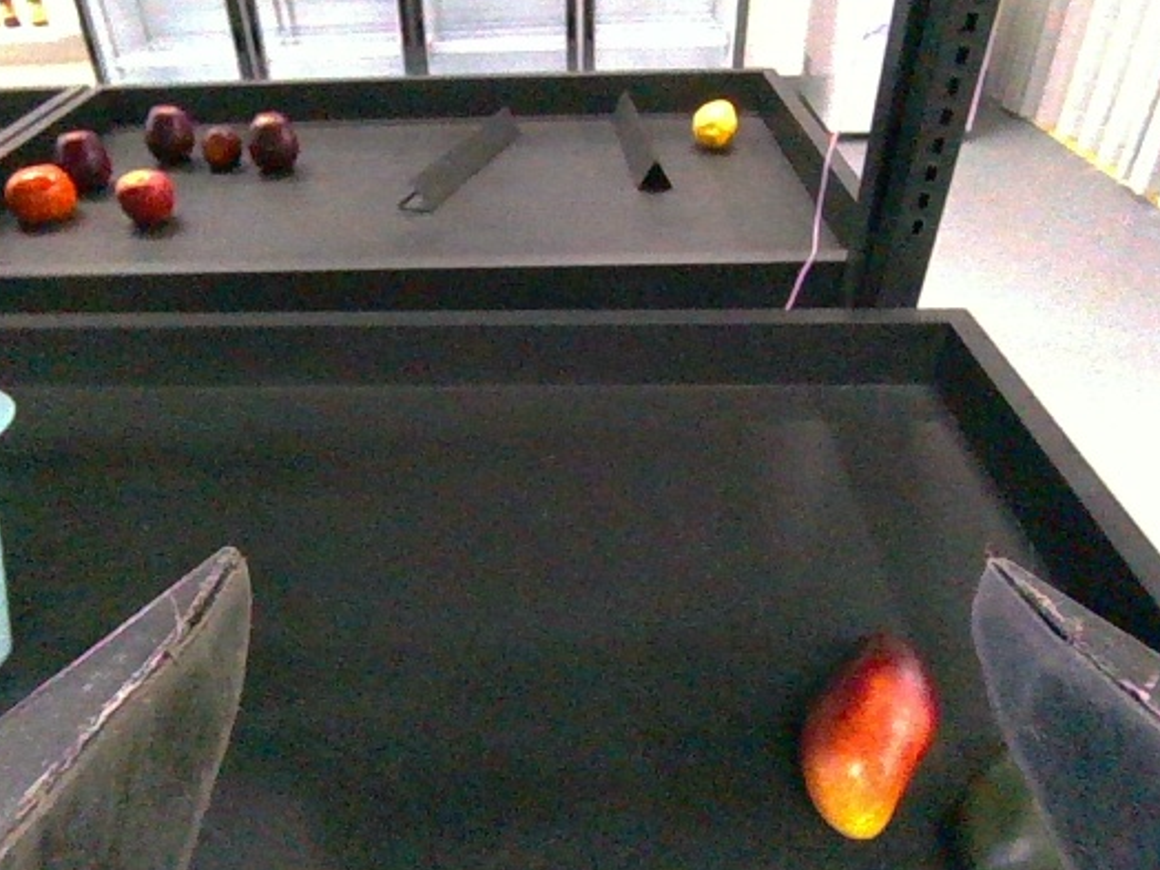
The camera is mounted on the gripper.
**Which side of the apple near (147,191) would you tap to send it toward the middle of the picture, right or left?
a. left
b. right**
a

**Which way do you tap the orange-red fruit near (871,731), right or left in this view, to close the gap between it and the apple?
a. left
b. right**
a

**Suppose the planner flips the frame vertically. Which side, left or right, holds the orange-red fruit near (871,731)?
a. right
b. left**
a

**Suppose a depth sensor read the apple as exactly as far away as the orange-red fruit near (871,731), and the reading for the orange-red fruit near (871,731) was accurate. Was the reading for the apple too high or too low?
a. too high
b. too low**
b

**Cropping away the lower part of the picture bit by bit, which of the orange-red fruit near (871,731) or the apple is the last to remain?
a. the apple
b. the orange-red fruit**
a

